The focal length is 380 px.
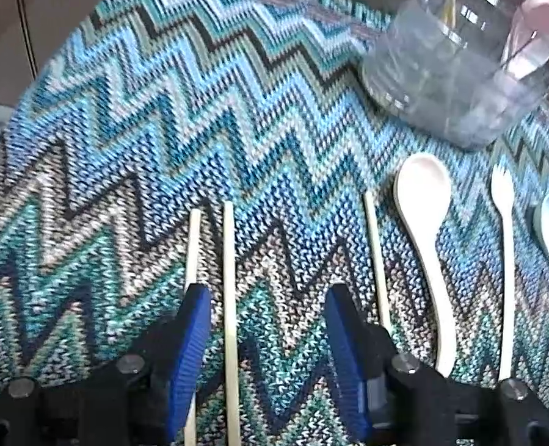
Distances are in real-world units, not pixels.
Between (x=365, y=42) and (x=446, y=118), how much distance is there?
4.39 inches

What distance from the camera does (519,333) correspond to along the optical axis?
239 mm

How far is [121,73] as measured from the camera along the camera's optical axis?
0.713ft

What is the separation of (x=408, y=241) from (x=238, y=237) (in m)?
0.113

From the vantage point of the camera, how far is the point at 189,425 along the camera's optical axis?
15.5 cm

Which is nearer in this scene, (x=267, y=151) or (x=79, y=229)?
(x=79, y=229)

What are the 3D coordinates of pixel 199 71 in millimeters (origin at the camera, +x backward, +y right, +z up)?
(-237, -51, 103)

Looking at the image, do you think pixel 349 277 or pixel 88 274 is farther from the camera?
pixel 349 277

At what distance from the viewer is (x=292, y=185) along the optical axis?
22.5 cm

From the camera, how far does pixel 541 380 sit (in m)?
0.230

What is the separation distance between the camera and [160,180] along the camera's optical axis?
199mm

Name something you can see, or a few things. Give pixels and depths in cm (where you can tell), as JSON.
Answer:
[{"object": "clear utensil holder", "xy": [452, 82]}, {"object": "cream spoon", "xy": [427, 223], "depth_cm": 23.6}, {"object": "zigzag cloth", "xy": [165, 125], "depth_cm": 21.3}, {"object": "white fork", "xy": [505, 271], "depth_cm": 25.1}]

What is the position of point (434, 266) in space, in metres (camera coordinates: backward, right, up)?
(-0.227, 0.104, -0.029)

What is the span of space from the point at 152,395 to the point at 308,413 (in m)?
0.129

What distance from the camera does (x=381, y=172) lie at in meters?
0.253

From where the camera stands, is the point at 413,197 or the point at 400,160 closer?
the point at 413,197

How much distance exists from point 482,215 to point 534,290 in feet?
0.282

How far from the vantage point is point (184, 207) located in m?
0.198
